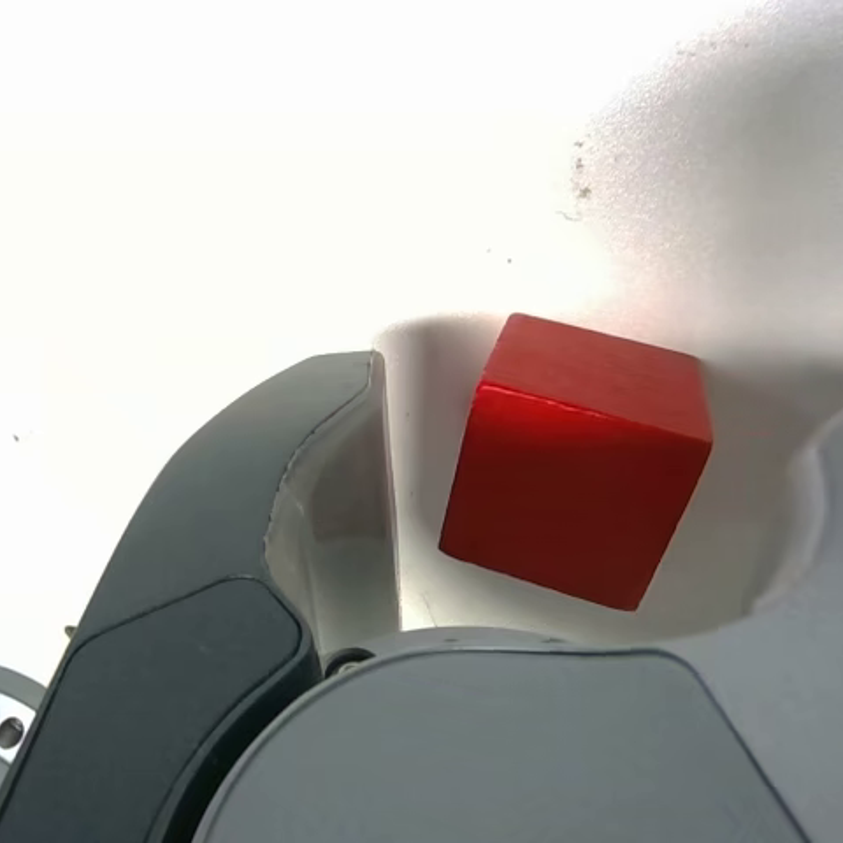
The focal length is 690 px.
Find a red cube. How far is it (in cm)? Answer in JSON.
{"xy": [576, 459], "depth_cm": 11.8}
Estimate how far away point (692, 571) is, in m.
0.17
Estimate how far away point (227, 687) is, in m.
0.07
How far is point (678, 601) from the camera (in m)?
0.17
